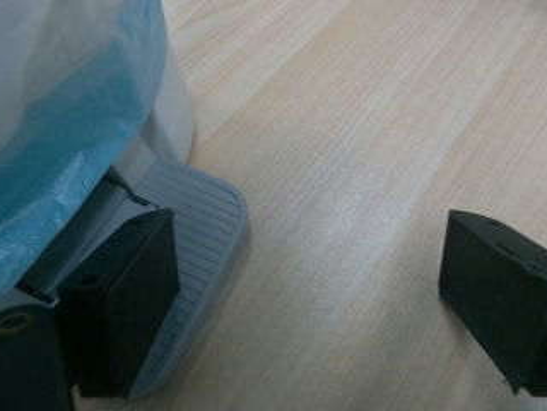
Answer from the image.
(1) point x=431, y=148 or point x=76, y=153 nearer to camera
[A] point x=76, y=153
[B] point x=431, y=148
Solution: A
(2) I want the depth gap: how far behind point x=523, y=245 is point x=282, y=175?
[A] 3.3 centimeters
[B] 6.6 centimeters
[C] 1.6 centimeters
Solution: B
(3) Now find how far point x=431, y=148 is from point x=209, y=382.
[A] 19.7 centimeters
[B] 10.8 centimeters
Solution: B
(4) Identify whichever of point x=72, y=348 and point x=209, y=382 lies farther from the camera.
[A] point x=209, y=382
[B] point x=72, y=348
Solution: A
